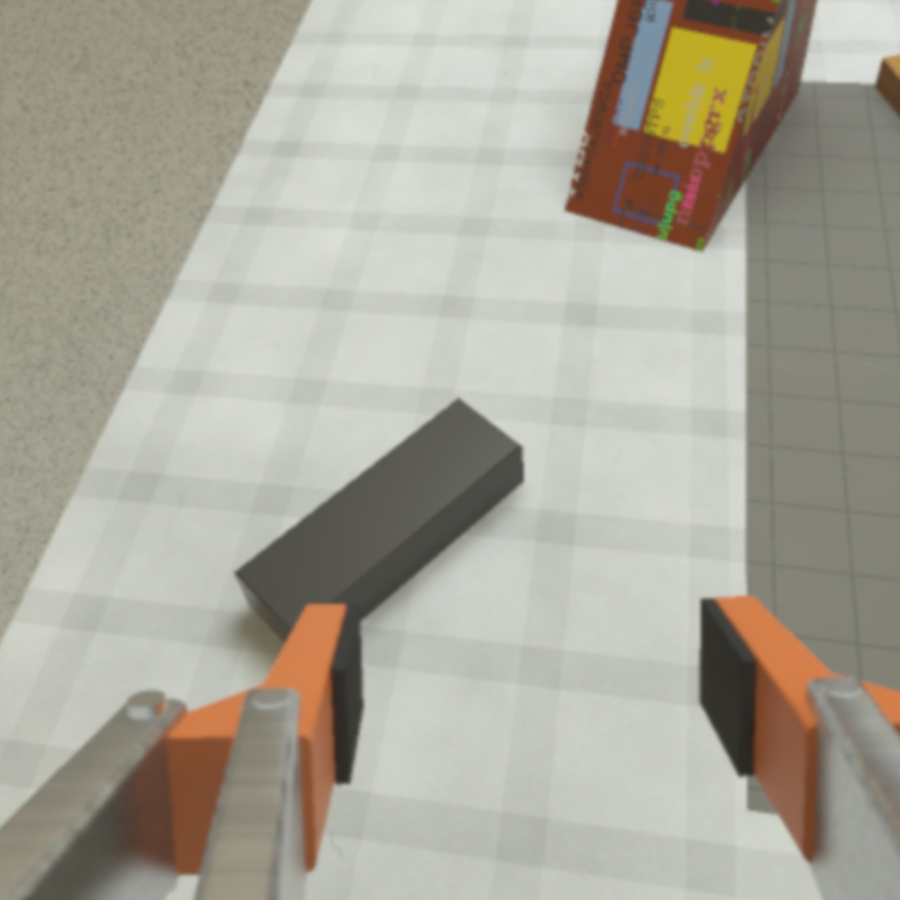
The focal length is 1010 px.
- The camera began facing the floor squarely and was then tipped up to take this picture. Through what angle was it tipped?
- ~37 degrees.
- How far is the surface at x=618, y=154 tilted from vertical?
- ~33 degrees.
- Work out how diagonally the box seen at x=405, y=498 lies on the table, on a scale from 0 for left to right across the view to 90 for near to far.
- ~43 degrees.
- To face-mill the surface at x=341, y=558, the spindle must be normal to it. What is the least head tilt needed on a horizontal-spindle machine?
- ~90 degrees.
